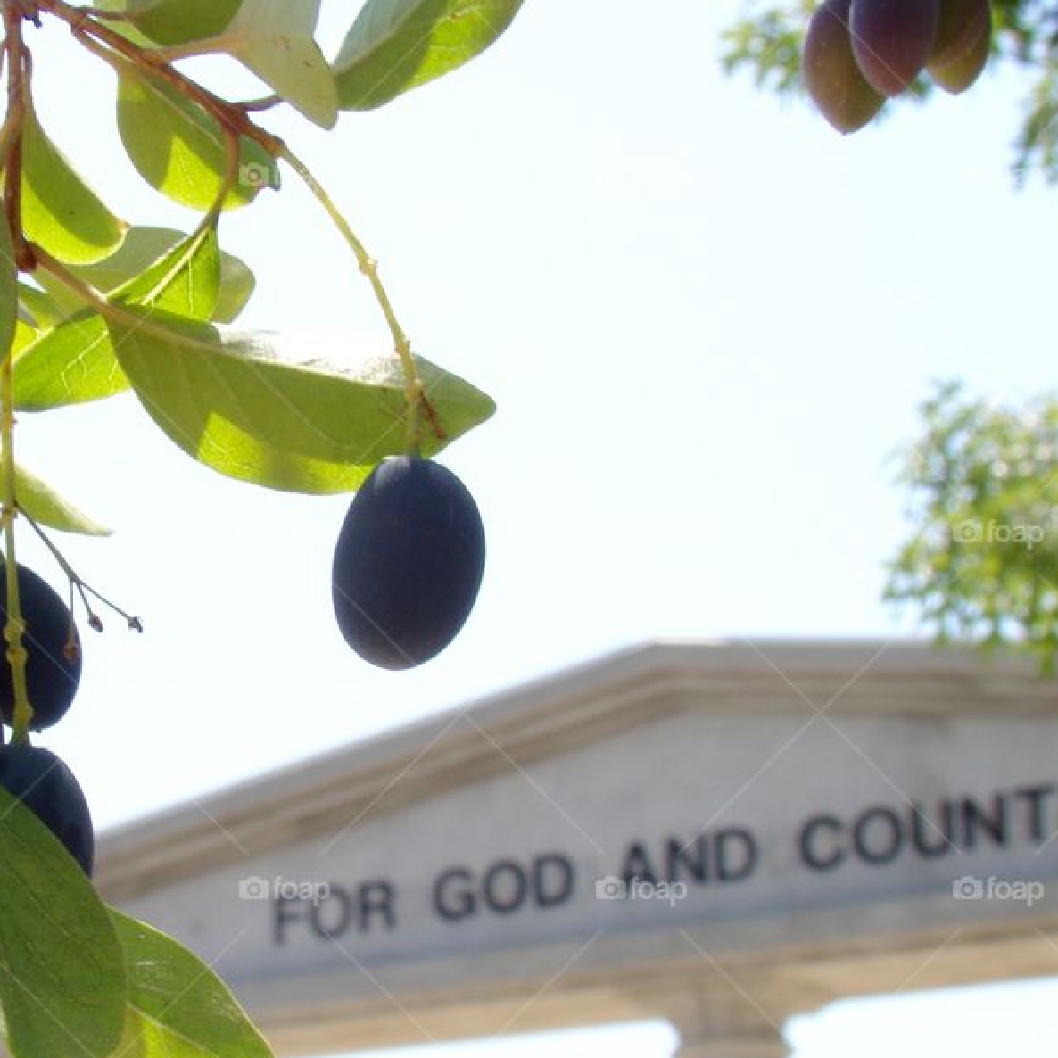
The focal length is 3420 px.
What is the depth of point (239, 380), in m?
0.36
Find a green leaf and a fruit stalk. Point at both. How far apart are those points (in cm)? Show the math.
Green leaf: pixel (281, 402), depth ~ 35.9 cm
Fruit stalk: pixel (9, 532), depth ~ 35.8 cm
Gap across the image ~ 3.2 cm
Depth gap = 35.9 - 35.8 = 0.1 cm
Straight-line distance = sqrt(gap across the image**2 + depth gap**2) = sqrt(3.2**2 + 0.1**2) = 3.2 cm
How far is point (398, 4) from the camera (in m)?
0.37
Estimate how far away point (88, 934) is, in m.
0.33
